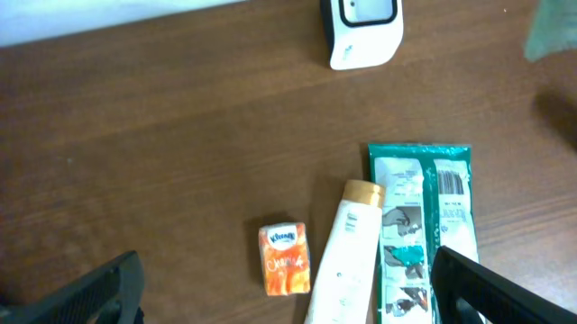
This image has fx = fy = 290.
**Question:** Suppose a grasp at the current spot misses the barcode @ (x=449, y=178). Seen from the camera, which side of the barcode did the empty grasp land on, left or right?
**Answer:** left

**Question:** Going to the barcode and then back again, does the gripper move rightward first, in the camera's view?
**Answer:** yes

